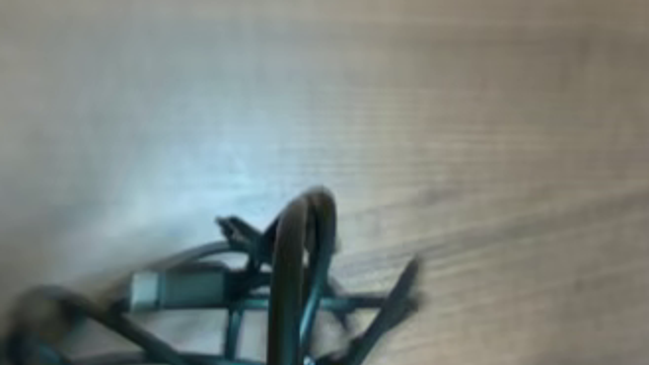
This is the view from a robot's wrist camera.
[INFO] lens-to-spot at x=385, y=237 distance: 0.339 meters.
[INFO] camera-to-spot at x=223, y=202 distance: 0.313 meters.
[INFO] the spot at x=346, y=257 ↔ the spot at x=403, y=38 distance: 0.128 meters.
